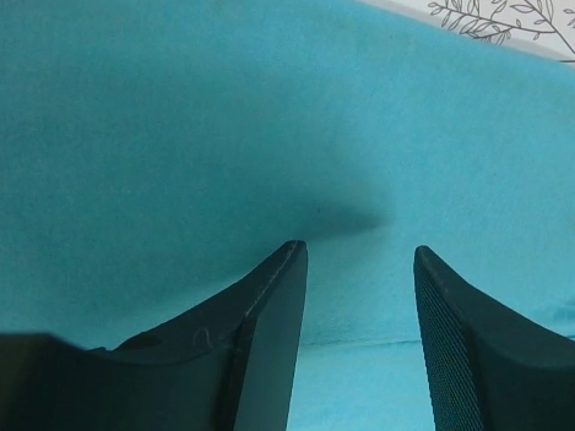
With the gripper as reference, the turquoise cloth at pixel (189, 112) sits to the left.
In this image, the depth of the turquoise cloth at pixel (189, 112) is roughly 0.13 meters.
